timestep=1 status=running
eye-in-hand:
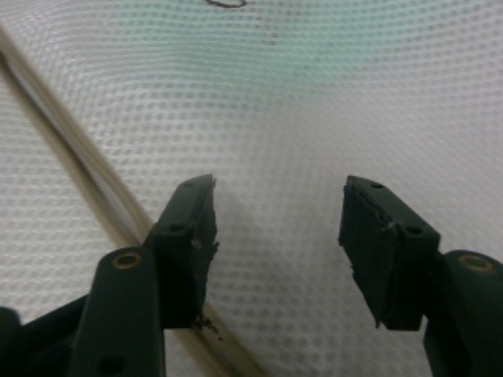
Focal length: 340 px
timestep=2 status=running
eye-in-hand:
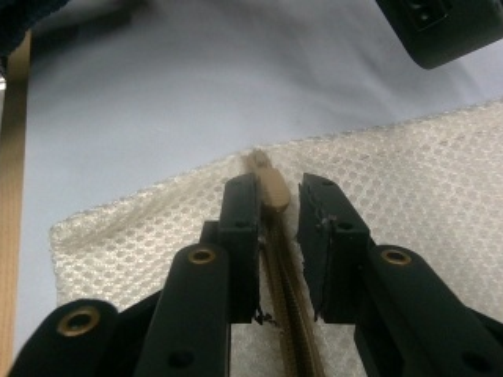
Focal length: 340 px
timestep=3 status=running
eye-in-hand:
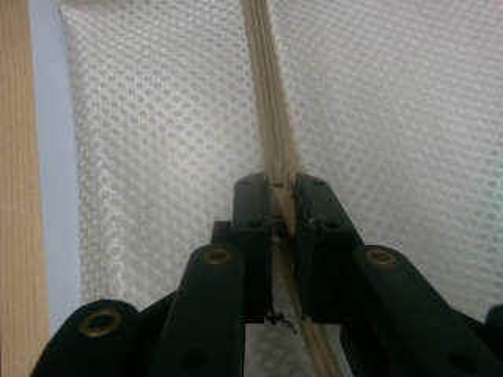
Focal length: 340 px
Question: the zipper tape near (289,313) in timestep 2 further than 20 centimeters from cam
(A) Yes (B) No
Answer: (B)

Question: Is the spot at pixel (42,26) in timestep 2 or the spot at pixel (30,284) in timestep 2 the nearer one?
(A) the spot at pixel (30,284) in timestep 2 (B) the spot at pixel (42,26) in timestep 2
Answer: (A)

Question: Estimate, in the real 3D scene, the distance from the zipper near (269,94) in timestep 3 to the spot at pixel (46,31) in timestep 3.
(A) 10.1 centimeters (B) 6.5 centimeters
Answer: (A)

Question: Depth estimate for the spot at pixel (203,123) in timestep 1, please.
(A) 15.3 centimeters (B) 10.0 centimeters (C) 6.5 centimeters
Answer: (A)

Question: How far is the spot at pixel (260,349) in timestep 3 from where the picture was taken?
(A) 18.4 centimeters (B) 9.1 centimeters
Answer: (B)

